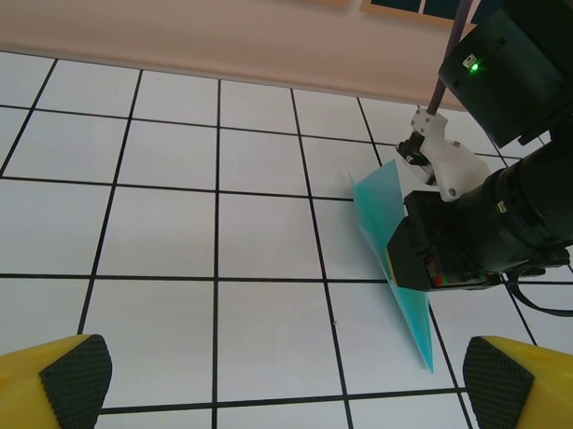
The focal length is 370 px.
Q: Estimate the camera's range to the paper plane near x=416, y=319.
(A) 16.0 cm
(B) 8.0 cm
(C) 64.1 cm
(D) 32.0 cm
A: D
Q: Find the depth of the spot at x=526, y=247.
(A) 9.2 cm
(B) 14.1 cm
(C) 21.7 cm
A: C
Q: Give the depth of the spot at x=149, y=336 relative to the camera.
(A) 27.8 cm
(B) 6.9 cm
(C) 17.5 cm
(D) 11.0 cm
A: A
Q: Quick one: the spot at x=388, y=353 or the spot at x=494, y=85, which is farther out from the camera?
(A) the spot at x=494, y=85
(B) the spot at x=388, y=353
A: B
